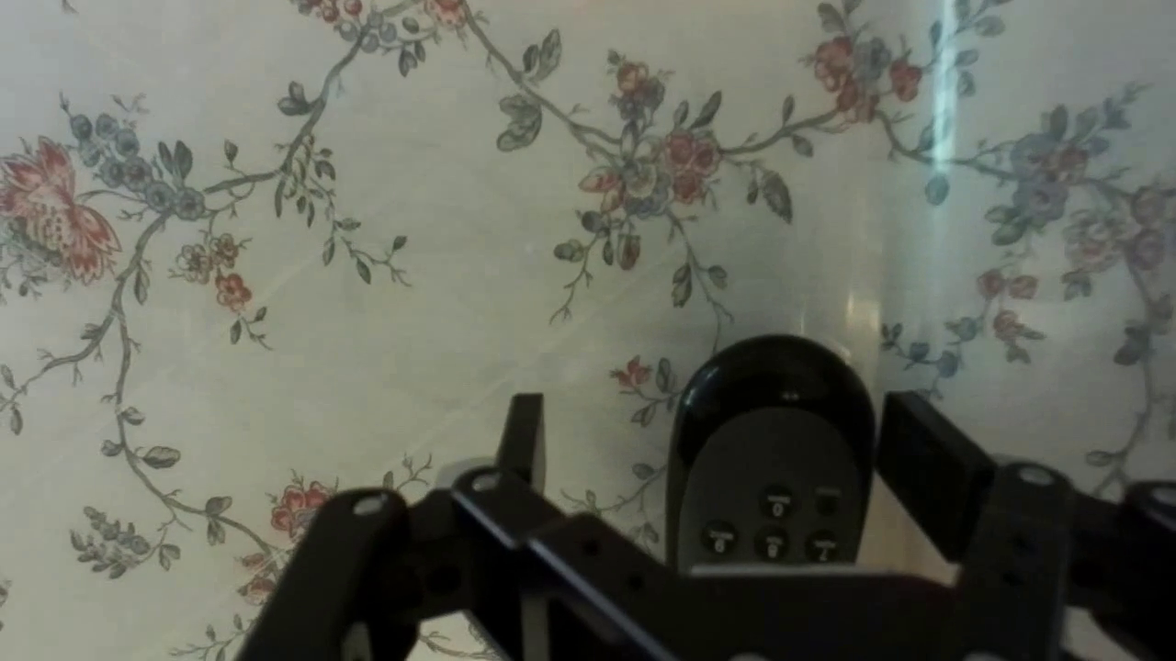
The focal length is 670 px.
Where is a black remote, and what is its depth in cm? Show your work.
Position in the image: (769, 474)
Edges: (670, 454), (872, 454)
Span in pixels = 872 - 670 = 202 px
Actual span ≈ 4.7 cm
Distance = focal length · actual span / span in pixels = 670 · 4.7 / 202 = 15.6 cm
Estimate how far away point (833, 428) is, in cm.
15.2
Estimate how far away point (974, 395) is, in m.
0.181
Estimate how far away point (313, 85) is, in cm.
18.1
